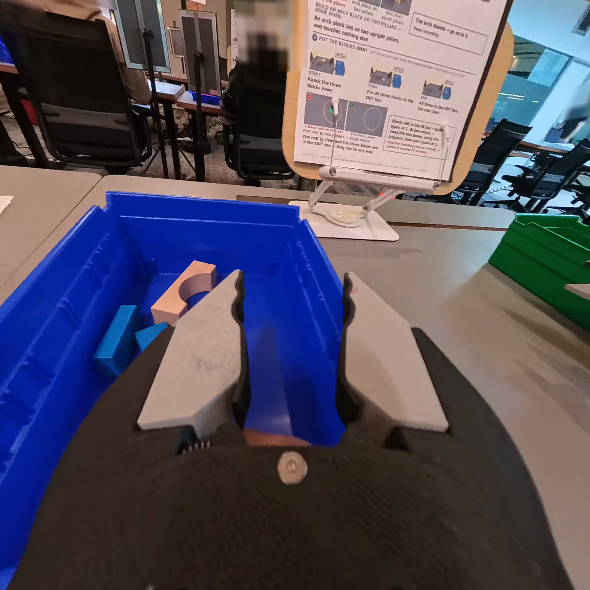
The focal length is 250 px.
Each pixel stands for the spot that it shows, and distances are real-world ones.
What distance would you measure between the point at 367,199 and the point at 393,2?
1.335ft

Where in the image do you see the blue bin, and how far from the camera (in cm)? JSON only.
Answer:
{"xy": [204, 207], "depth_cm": 28.9}

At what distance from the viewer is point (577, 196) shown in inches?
142.93

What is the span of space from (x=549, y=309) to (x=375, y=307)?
0.517 metres

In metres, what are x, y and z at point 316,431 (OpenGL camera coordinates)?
(0.019, -0.117, -0.211)

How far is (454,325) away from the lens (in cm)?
35.0

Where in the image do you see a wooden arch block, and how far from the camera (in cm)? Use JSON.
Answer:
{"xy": [178, 295], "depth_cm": 26.2}

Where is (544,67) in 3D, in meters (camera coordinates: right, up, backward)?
(5.046, 4.594, -4.997)

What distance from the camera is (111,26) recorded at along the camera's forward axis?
1.223 metres

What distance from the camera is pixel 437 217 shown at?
0.683 metres

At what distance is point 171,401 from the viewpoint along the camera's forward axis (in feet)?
0.216

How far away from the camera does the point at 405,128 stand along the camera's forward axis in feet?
1.267

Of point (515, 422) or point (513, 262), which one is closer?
point (515, 422)

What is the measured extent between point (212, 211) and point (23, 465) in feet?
0.833

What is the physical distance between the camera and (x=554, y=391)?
0.291 meters

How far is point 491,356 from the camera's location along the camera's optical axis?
0.317 m

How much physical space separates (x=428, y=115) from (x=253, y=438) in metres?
0.497

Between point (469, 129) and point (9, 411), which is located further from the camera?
point (469, 129)

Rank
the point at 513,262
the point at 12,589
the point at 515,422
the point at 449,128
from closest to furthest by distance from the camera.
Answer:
the point at 12,589, the point at 515,422, the point at 449,128, the point at 513,262
